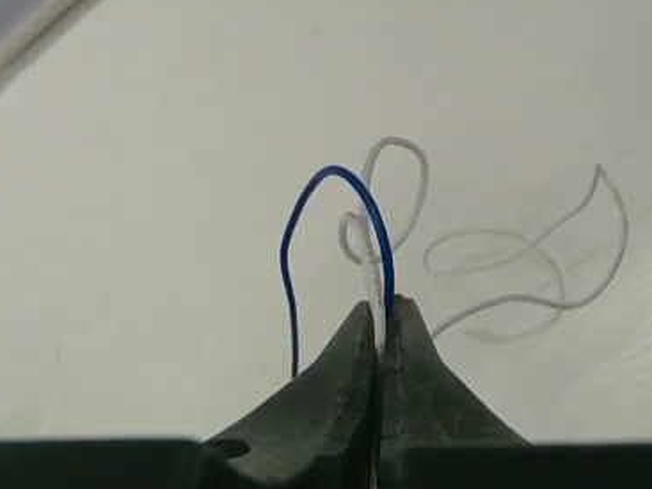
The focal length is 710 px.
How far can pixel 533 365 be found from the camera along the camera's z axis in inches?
12.23

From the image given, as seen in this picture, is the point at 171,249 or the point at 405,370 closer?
the point at 405,370

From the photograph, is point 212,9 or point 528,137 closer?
point 528,137

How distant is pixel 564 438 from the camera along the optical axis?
0.298 m

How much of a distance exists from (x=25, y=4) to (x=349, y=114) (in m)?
0.279

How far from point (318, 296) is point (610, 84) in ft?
0.586

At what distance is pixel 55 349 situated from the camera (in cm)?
44.1

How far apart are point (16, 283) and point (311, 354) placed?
216 millimetres

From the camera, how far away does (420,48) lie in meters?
0.369

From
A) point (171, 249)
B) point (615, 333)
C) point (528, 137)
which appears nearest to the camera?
point (615, 333)

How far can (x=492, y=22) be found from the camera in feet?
1.158

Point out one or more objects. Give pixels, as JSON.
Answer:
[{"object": "white wire", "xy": [556, 260]}]

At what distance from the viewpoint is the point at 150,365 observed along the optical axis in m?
0.408

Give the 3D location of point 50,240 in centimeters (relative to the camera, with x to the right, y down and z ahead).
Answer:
(-17.1, -0.3, 46.2)

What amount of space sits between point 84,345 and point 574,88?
0.311m

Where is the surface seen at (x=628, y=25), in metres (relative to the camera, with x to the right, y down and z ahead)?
(0.145, -0.106, 0.320)

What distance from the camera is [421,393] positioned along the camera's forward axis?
92 millimetres

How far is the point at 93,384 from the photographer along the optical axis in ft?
1.388
